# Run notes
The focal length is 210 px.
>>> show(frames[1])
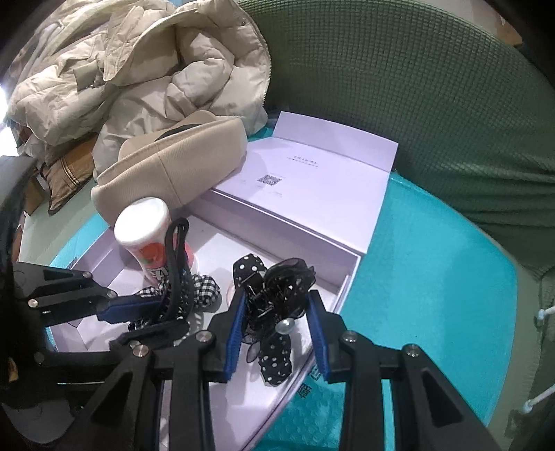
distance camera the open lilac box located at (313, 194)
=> 19.5 centimetres
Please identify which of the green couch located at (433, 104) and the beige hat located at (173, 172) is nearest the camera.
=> The beige hat
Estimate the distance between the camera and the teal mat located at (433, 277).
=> 18.2 centimetres
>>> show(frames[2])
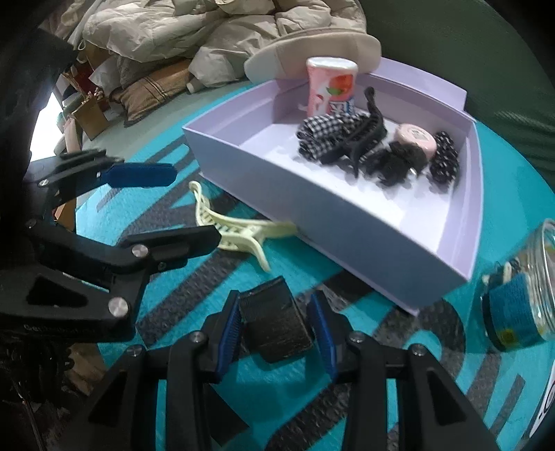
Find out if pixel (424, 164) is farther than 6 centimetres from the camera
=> Yes
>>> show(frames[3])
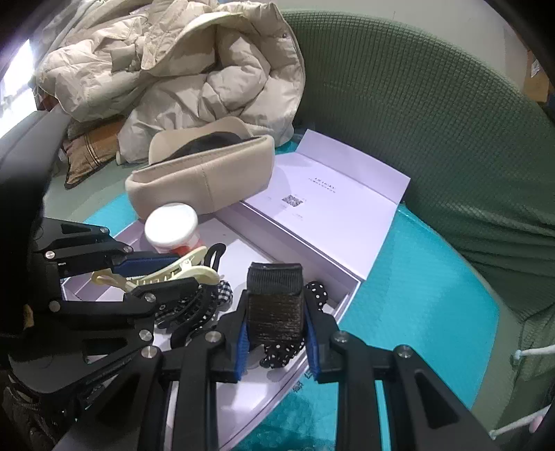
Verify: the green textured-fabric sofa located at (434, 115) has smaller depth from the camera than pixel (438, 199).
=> Yes
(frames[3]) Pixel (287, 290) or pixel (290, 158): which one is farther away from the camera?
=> Pixel (290, 158)
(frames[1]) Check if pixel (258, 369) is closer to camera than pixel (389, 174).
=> Yes
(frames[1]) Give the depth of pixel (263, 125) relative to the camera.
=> 36.4 centimetres
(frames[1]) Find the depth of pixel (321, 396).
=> 13.3 centimetres
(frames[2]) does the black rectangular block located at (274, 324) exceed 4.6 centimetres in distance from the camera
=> Yes
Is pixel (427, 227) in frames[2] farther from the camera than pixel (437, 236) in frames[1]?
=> No
